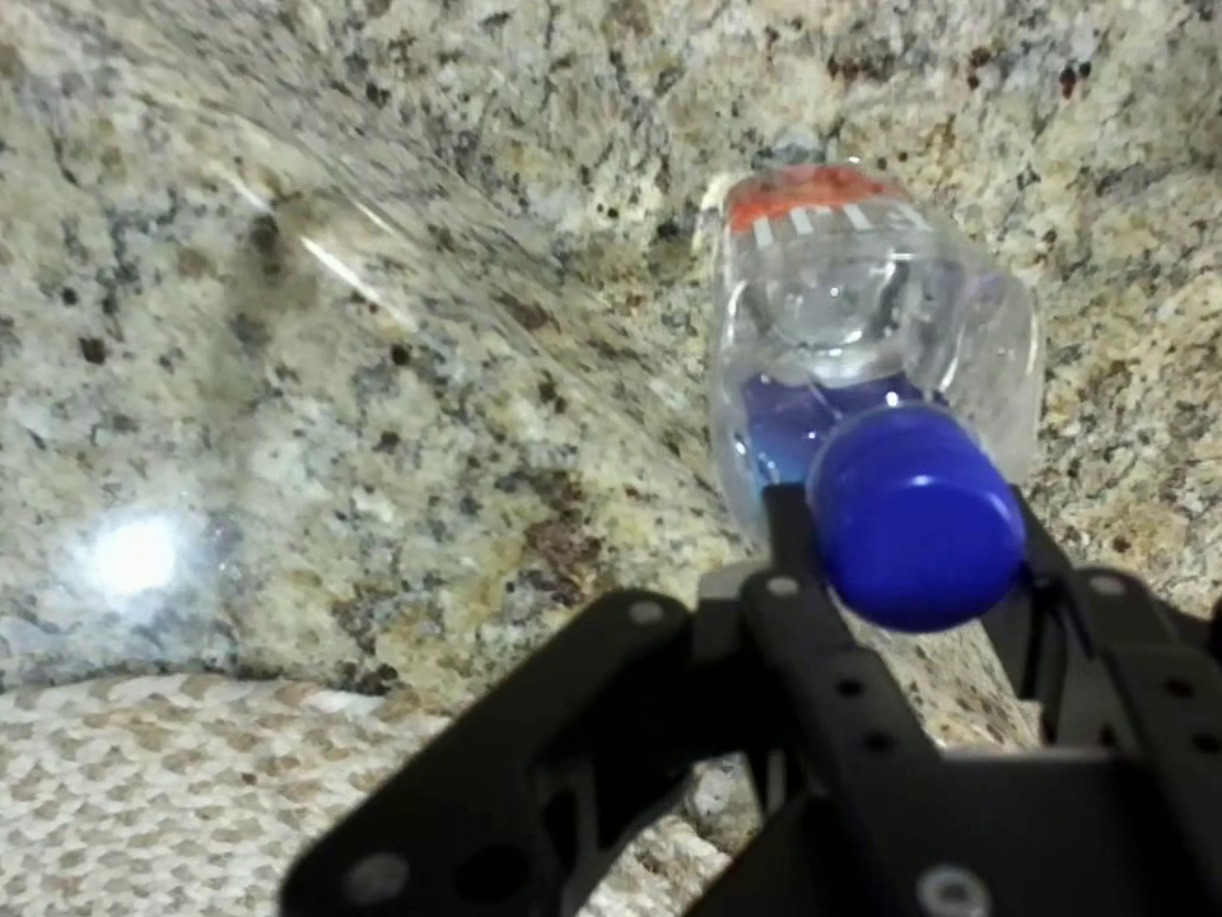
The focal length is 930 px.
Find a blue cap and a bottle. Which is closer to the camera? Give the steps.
Blue cap: at (912, 501), depth: about 13.4 cm
Bottle: at (872, 383), depth: about 17.9 cm
Depths: 13.4 < 17.9
Closer to the camera: blue cap
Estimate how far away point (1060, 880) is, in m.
0.08
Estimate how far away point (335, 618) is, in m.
0.23
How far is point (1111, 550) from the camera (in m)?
0.33
